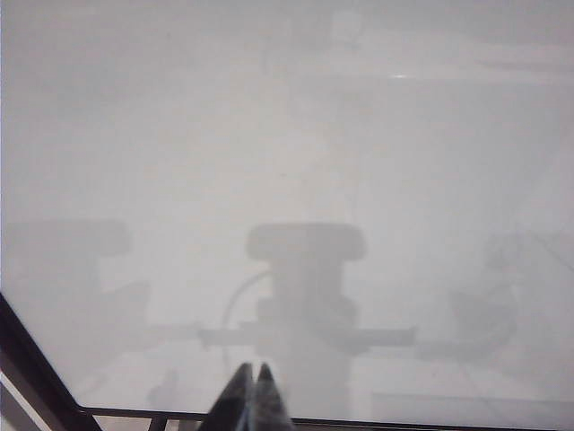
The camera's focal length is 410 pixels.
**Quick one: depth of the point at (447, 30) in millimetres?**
189

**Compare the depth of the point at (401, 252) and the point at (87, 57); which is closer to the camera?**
point at (87, 57)

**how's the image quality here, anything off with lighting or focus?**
It's dim, hazy and low contrast, with soft shadows or reflections across the pale surface and blurry gripper tips.

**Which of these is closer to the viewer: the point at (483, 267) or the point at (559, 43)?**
point at (559, 43)

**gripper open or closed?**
Closed or nearly closed

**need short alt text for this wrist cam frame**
Gripper tips in front of a blank white panel

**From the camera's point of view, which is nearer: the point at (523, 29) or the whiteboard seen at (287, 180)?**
point at (523, 29)

